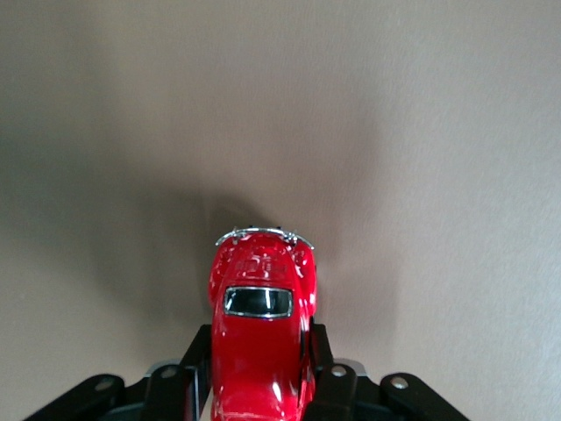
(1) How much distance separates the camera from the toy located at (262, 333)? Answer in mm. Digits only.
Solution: 124
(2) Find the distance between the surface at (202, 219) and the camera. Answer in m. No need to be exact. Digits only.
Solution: 0.15
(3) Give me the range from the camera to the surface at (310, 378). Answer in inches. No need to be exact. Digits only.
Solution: 5
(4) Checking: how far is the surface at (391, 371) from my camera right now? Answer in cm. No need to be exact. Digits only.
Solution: 16
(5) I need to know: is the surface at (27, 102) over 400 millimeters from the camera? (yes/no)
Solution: No.
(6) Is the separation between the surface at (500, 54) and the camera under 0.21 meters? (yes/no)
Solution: Yes.
